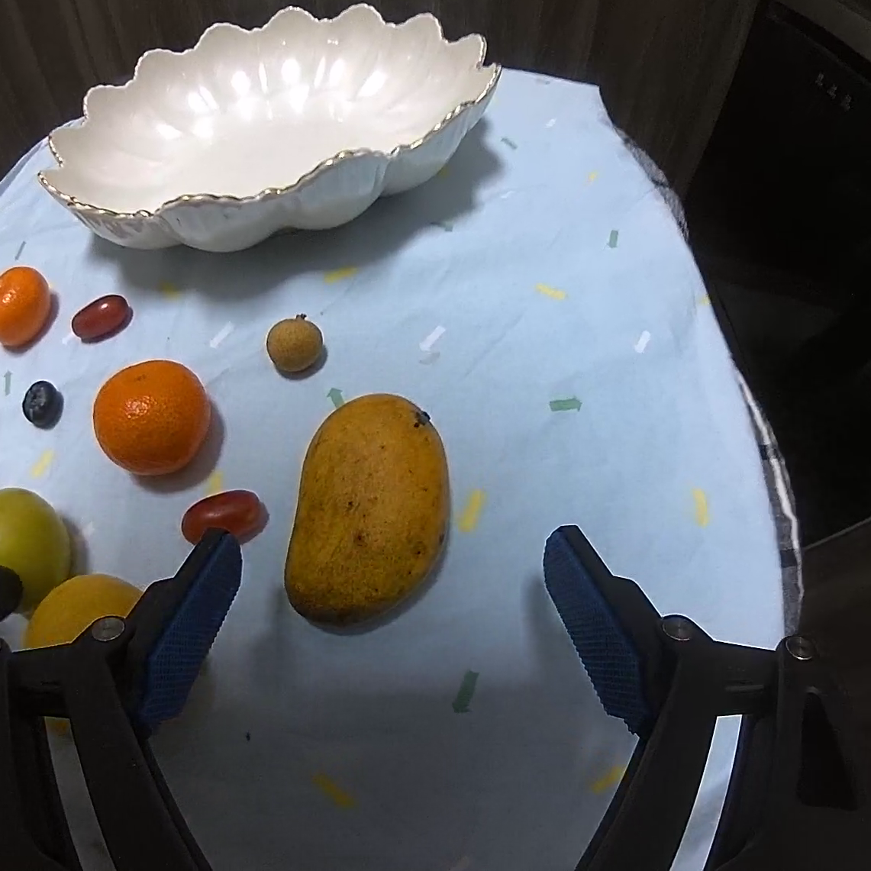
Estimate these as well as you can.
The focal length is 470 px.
The span of the yellow mango at (369, 507) along its longest direction is 7.4 cm.
Between the yellow mango at (369, 507) and the pale blue cloth at (538, 366), the one closer to the camera is the yellow mango.
Side to side, the width of the yellow mango at (369, 507) is about 4.7 cm.
